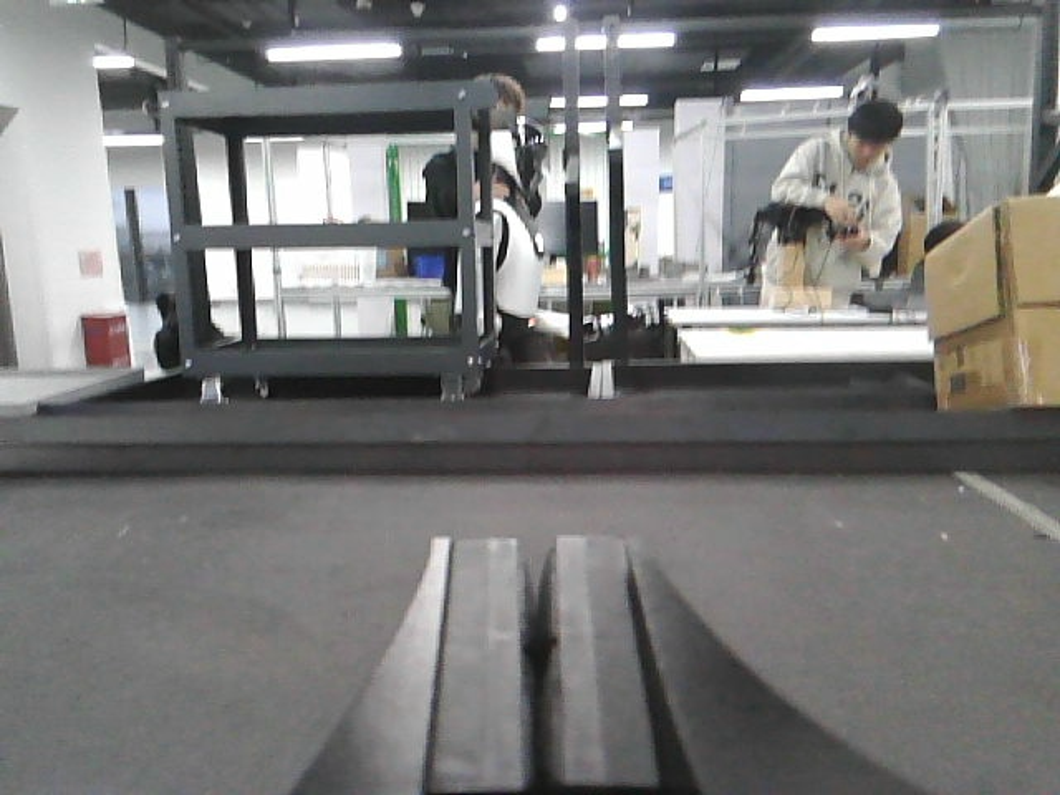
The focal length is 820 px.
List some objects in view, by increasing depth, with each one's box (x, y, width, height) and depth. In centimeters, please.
1. cardboard box: [926, 197, 134, 212]; 100.0 cm
2. dark metal shelf rack: [161, 81, 336, 318]; 175.7 cm

